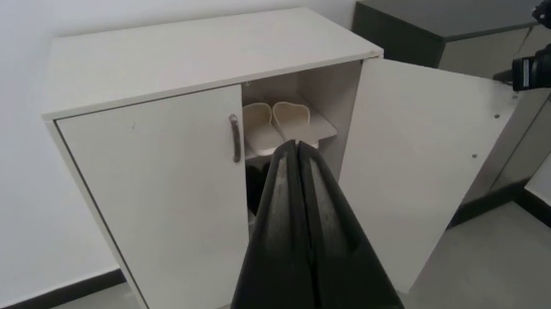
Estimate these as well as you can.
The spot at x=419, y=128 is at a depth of 21.2 inches.
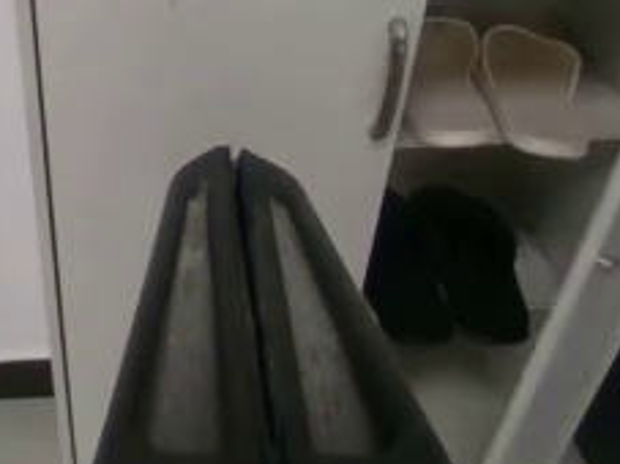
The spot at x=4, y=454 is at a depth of 38.9 inches.
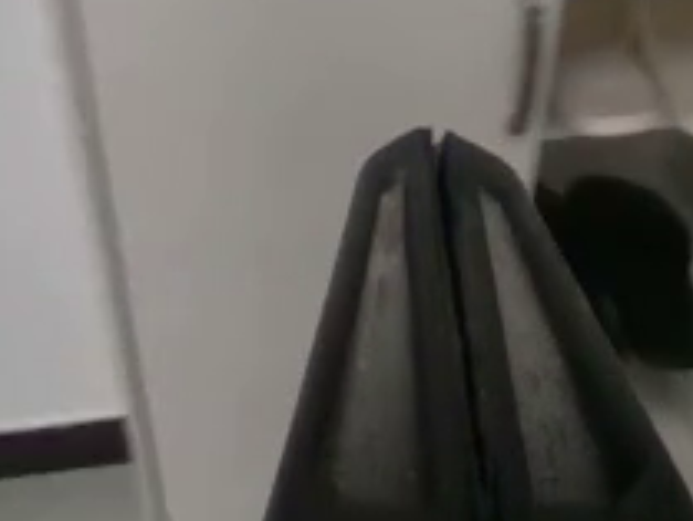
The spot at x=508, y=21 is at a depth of 19.8 inches.
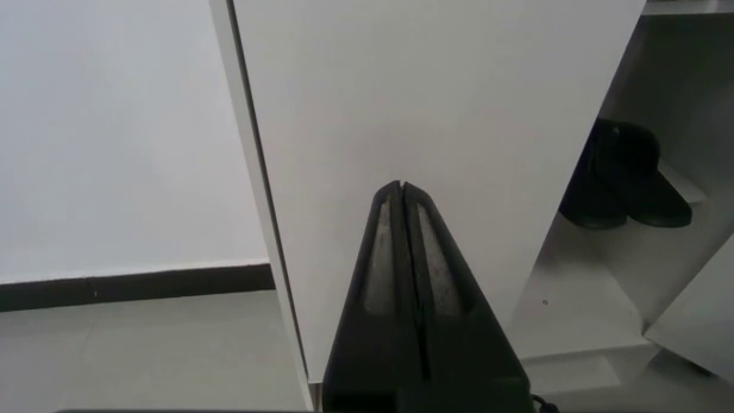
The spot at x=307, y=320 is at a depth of 12.5 inches.
